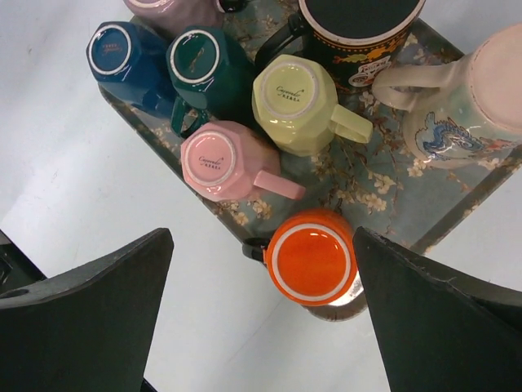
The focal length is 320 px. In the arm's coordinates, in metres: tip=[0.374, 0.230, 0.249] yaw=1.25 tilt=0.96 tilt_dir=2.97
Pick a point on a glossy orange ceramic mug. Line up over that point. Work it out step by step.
Glossy orange ceramic mug: at (309, 257)
Going straight down, the gripper lands at: (296, 225)
Error right in the image ≈ 0.010 m
Error up in the image ≈ -0.028 m
Image right, in the arm's axes = (cos(yaw), sin(yaw)) = (cos(1.25), sin(1.25)) = (0.315, 0.949)
Image up, in the arm's axes = (-sin(yaw), cos(yaw)) = (-0.949, 0.315)
Move = error right * image right + error up * image up = 0.010 * (0.315, 0.949) + (-0.028) * (-0.949, 0.315) = (0.030, 0.001) m
New position = tip + move = (0.374, 0.230) + (0.030, 0.001) = (0.404, 0.231) m
Distance to move = sqrt(0.030^2 + 0.001^2) = 0.030 m
Lined up to begin with (within 0.02 m)? 0.030 >= 0.02, so no
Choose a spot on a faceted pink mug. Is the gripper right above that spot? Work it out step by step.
Faceted pink mug: at (220, 159)
Going straight down, the gripper lands at: (296, 225)
Error right in the image ≈ -0.063 m
Error up in the image ≈ 0.058 m
Image right, in the arm's axes = (cos(yaw), sin(yaw)) = (cos(1.25), sin(1.25)) = (0.315, 0.949)
Image up, in the arm's axes = (-sin(yaw), cos(yaw)) = (-0.949, 0.315)
Move = error right * image right + error up * image up = -0.063 * (0.315, 0.949) + 0.058 * (-0.949, 0.315) = (-0.075, -0.042) m
New position = tip + move = (0.374, 0.230) + (-0.075, -0.042) = (0.299, 0.188) m
Distance to move = sqrt((-0.075)^2 + (-0.042)^2) = 0.086 m
Lined up (within 0.02 m)? 0.086 >= 0.02, so no
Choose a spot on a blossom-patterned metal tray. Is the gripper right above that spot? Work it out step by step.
Blossom-patterned metal tray: at (360, 184)
Going straight down, the gripper lands at: (296, 225)
Error right in the image ≈ 0.062 m
Error up in the image ≈ 0.045 m
Image right, in the arm's axes = (cos(yaw), sin(yaw)) = (cos(1.25), sin(1.25)) = (0.315, 0.949)
Image up, in the arm's axes = (-sin(yaw), cos(yaw)) = (-0.949, 0.315)
Move = error right * image right + error up * image up = 0.062 * (0.315, 0.949) + 0.045 * (-0.949, 0.315) = (-0.023, 0.073) m
New position = tip + move = (0.374, 0.230) + (-0.023, 0.073) = (0.351, 0.303) m
Distance to move = sqrt((-0.023)^2 + 0.073^2) = 0.077 m
Lined up (within 0.02 m)? 0.077 >= 0.02, so no
